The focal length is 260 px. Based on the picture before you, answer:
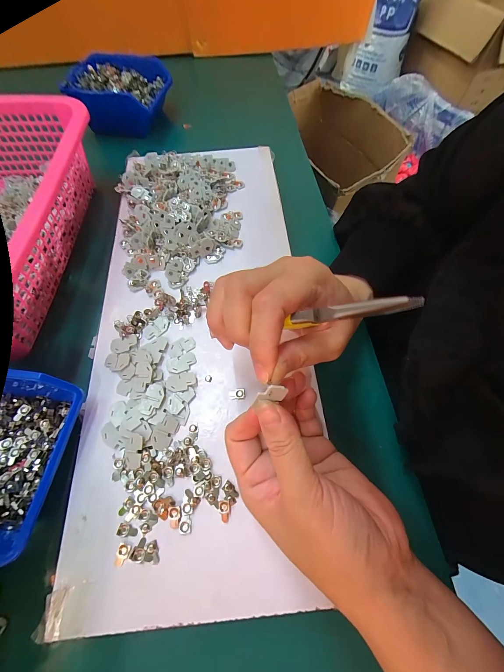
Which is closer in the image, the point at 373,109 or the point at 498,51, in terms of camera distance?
the point at 373,109

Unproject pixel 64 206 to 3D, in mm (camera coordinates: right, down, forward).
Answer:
(-214, -148, 296)

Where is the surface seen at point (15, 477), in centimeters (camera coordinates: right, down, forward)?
(-18.7, 11.2, 20.5)

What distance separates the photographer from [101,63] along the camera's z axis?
418 millimetres

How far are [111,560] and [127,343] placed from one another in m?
0.165

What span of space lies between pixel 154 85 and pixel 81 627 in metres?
0.645

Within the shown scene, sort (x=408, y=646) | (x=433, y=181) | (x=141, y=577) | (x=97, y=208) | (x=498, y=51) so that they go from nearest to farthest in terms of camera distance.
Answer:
(x=408, y=646) → (x=141, y=577) → (x=433, y=181) → (x=97, y=208) → (x=498, y=51)

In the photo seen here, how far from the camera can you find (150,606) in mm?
170

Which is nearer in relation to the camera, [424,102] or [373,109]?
[373,109]

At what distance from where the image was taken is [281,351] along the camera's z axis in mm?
147

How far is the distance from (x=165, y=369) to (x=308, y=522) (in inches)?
6.52

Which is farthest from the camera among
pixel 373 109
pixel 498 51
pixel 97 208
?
pixel 498 51

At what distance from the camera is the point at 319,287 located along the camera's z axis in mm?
155

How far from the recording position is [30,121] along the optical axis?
0.326 metres

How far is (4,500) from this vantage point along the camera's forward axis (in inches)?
7.88

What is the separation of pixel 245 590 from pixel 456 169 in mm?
367

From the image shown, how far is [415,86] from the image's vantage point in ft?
3.435

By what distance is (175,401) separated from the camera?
22.6 centimetres

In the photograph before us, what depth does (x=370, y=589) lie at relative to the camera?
12.5 centimetres

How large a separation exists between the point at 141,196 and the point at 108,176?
0.257 m

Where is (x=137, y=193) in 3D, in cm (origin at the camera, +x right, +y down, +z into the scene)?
(-14.4, -17.9, 32.8)

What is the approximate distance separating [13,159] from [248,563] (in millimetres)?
545
